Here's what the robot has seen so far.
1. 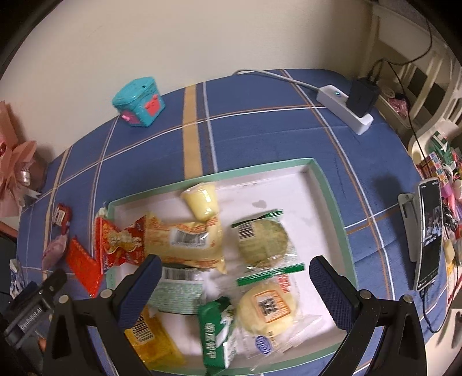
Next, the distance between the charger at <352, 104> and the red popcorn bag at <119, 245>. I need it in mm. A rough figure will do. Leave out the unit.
416

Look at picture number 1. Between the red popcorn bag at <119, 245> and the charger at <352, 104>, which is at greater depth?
charger

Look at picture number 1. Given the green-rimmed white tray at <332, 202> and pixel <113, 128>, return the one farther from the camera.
pixel <113, 128>

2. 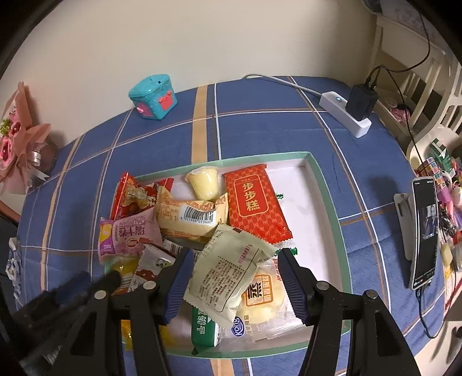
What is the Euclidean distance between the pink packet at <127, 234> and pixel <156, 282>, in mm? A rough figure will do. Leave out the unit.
125

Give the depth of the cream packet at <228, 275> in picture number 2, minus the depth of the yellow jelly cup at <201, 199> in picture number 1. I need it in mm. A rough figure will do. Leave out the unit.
-55

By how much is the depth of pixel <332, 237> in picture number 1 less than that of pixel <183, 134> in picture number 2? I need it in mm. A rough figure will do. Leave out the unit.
112

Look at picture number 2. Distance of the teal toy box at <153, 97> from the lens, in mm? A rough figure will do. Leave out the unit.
285

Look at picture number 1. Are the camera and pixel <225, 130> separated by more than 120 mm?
Yes.

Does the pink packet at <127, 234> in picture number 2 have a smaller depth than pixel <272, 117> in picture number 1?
Yes.

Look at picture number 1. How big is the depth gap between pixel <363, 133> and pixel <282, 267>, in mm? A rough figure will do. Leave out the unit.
92

